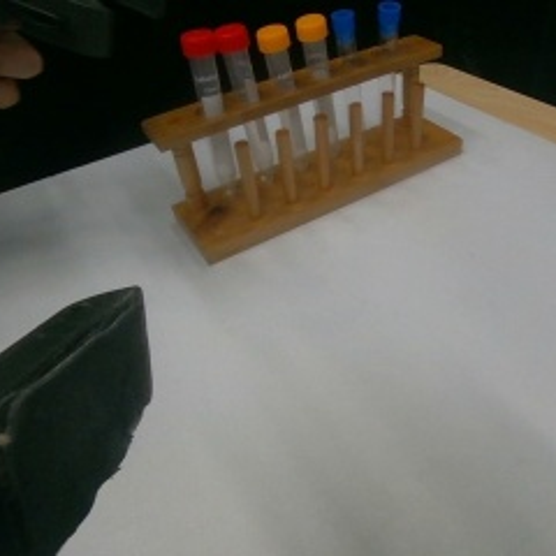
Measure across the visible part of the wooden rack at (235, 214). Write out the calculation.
Physical size ≈ 20.2 cm
Edges: (183, 189), (422, 110)
Size in pixels = sqrt((422 - 183)^2 + (189 - 110)^2) = 252 px
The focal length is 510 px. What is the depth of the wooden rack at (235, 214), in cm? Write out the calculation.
Depth = focal length * physical size / size in pixels = 510 * 20.2 / 252 = 40.9 cm
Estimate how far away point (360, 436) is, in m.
0.25
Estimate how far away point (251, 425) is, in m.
0.26
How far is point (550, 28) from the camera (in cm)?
136.6
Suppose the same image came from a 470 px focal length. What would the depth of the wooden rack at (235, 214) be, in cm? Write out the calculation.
Depth = focal length * physical size / size in pixels = 470 * 20.2 / 252 = 37.7 cm
